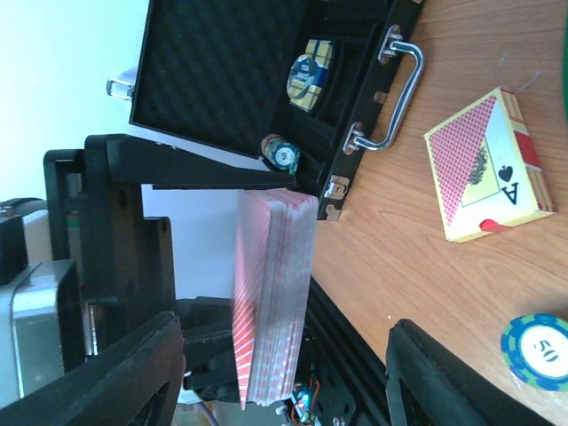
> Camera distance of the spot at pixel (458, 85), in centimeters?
That's 28.8 centimeters.
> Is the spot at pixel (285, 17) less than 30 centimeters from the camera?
No
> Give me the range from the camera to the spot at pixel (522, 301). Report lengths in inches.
The camera is 8.8 inches from the spot at pixel (522, 301).
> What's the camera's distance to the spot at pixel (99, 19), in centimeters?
Close to 46.7 centimeters.
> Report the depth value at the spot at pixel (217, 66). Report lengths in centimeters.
It's 51.5 centimeters away.
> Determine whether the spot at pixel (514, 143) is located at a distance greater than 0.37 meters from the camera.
No
